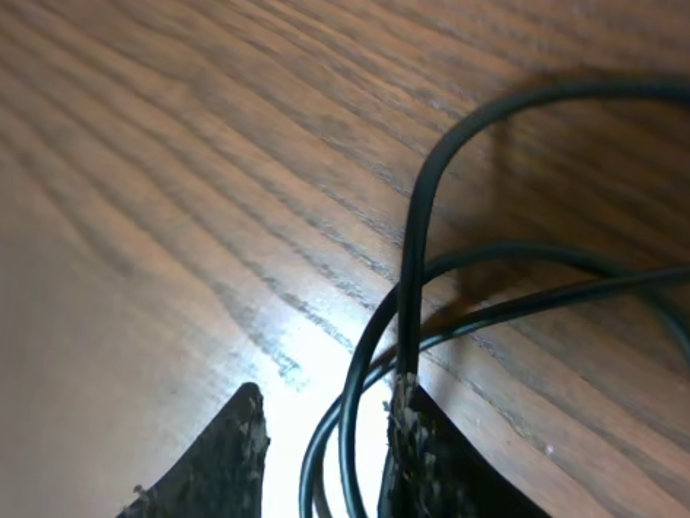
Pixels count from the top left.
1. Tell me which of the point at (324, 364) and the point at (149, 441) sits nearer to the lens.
I'd say the point at (324, 364).
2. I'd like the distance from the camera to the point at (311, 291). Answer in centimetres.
14.4 cm.
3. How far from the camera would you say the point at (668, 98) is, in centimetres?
The camera is 11.1 cm from the point at (668, 98).
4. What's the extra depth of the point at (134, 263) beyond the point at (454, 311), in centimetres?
The gap is 3.2 cm.
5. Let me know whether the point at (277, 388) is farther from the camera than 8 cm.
yes
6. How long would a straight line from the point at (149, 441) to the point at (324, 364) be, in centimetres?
Looks like 7.9 cm.
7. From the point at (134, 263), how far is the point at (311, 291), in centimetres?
It's about 6.7 cm.
